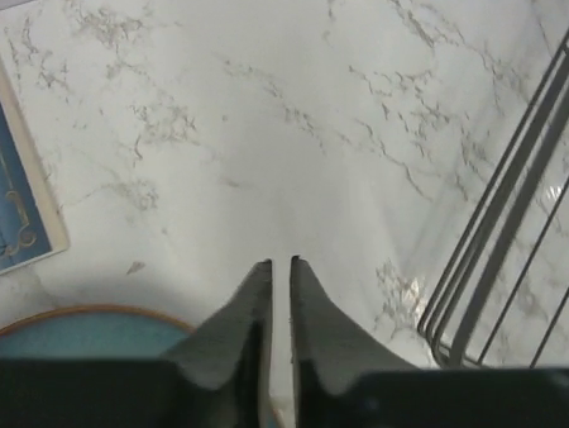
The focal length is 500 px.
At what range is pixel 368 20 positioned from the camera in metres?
0.309

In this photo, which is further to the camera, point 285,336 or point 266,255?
point 266,255

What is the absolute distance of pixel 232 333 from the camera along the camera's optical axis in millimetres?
90

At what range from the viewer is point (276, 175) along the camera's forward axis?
0.302 metres

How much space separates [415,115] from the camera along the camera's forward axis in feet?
1.018

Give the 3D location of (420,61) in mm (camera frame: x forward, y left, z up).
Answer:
(311, -86, 96)

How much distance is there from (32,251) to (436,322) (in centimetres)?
23.9

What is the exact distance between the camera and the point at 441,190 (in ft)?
1.019

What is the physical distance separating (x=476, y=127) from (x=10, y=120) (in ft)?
0.910

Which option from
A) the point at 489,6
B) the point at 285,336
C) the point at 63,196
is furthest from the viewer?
the point at 489,6

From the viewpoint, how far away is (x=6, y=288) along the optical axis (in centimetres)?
28.8

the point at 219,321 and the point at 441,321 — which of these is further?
the point at 441,321

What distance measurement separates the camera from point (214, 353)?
0.264ft

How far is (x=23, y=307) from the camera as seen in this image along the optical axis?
289mm

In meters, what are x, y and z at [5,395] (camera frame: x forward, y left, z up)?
(0.033, 0.019, -0.012)

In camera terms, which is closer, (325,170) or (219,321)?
(219,321)

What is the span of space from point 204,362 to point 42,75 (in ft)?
0.899

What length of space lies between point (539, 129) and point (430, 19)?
3.90 inches

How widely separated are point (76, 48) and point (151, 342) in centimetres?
17.8

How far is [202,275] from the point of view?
0.976 feet

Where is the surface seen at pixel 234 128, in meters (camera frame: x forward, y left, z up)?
(0.301, 0.030, 0.052)

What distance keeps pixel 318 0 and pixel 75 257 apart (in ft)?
0.705

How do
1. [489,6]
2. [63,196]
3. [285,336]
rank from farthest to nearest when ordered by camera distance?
[489,6]
[63,196]
[285,336]
